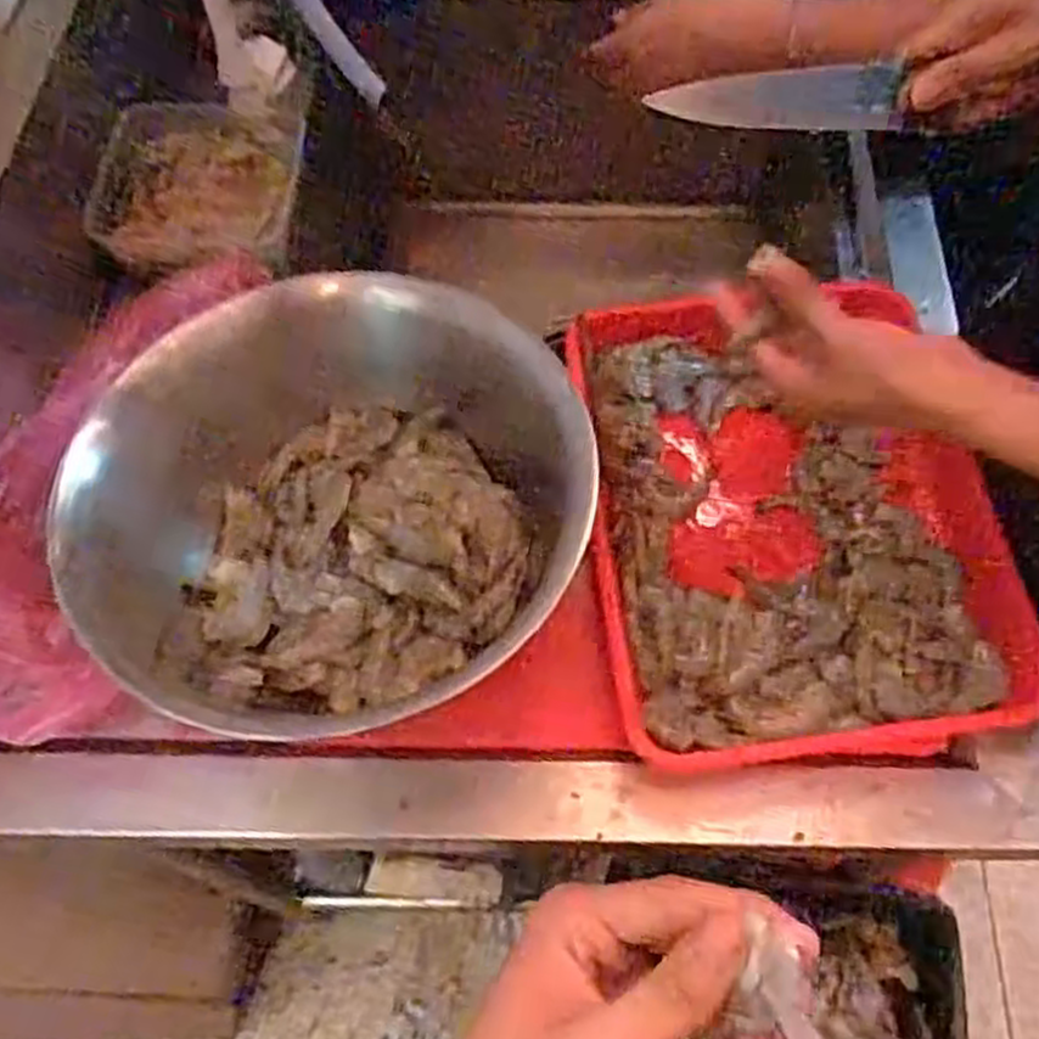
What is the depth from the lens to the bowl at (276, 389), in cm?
60.3
